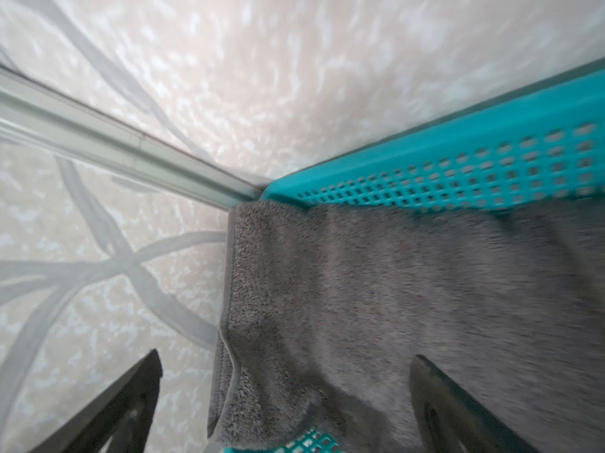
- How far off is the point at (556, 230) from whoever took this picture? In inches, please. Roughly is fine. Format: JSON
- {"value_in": 7}
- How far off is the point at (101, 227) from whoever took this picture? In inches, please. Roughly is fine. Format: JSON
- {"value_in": 9}
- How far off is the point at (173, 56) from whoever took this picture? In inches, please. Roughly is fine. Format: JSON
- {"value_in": 6}
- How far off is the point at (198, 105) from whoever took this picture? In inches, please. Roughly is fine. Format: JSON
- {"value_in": 7}
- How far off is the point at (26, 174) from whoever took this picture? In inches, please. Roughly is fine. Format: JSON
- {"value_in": 7}
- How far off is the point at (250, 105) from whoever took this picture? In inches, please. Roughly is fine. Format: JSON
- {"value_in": 7}
